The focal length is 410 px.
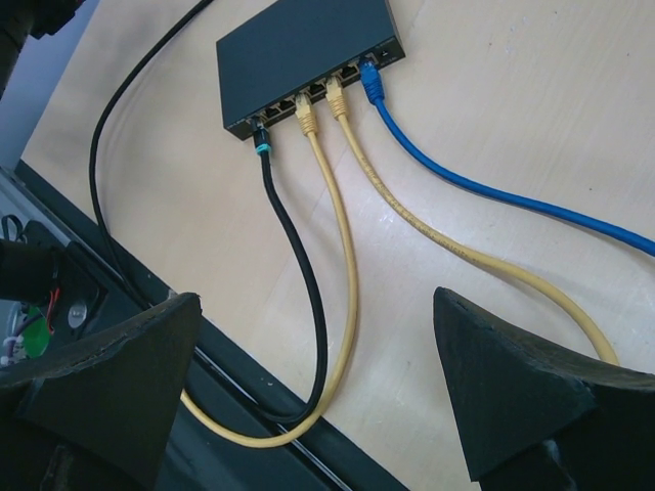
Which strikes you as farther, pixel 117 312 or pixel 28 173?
pixel 28 173

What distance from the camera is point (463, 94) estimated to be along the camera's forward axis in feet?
0.89

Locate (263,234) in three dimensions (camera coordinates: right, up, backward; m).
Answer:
(-0.053, 0.011, -0.327)

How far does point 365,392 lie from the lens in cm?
25.8

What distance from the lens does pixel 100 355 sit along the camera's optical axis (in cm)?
8.8

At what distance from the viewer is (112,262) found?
41.8 cm

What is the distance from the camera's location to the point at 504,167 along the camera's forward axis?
248 mm

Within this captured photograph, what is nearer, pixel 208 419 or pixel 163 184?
pixel 208 419

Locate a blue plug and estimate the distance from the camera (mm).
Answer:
[372,82], 290 mm

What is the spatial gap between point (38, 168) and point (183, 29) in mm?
285

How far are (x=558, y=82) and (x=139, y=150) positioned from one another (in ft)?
1.30

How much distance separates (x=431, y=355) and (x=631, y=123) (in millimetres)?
172

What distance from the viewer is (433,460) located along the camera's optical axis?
230 mm

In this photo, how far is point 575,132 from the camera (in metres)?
0.23

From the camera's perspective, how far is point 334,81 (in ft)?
1.00

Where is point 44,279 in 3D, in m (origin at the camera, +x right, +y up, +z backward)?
(-0.302, -0.033, -0.424)

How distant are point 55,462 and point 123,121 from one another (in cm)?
47.4

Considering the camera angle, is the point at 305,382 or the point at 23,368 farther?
the point at 305,382
